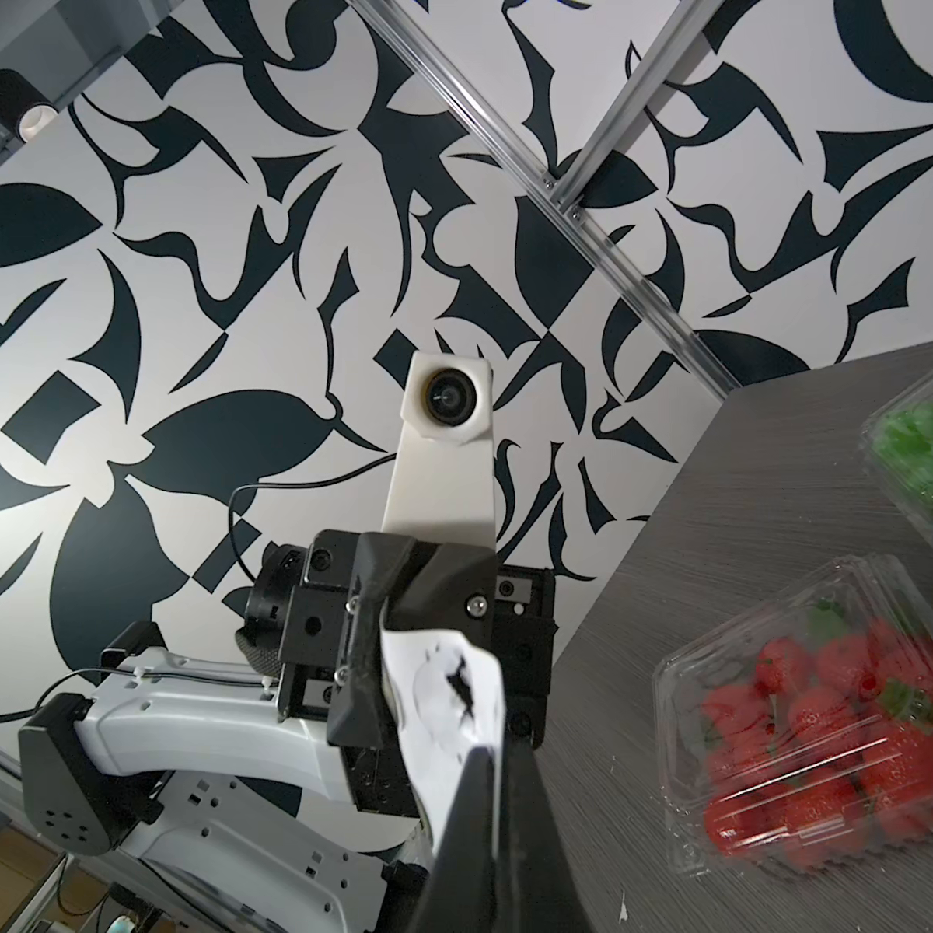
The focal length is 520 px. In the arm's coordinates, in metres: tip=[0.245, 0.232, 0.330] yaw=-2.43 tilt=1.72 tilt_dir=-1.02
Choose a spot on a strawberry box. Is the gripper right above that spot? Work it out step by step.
Strawberry box: at (840, 743)
Where the gripper would land: below the picture
Offset right in the picture ≈ 0.025 m
Offset up in the picture ≈ 0.186 m
Picture right, in the arm's axes = (cos(yaw), sin(yaw)) = (cos(-2.43), sin(-2.43)) = (-0.757, -0.653)
Picture up, in the arm's axes = (-sin(yaw), cos(yaw)) = (0.653, -0.757)
Move = offset right * picture right + offset up * picture up = 0.025 * (-0.757, -0.653) + 0.186 * (0.653, -0.757) = (0.103, -0.157) m
Target = tip + move = (0.245, 0.232) + (0.103, -0.157) = (0.348, 0.075) m
Distance to move = sqrt(0.103^2 + (-0.157)^2) = 0.188 m
Lined up (within 0.02 m)? 0.188 >= 0.02, so no
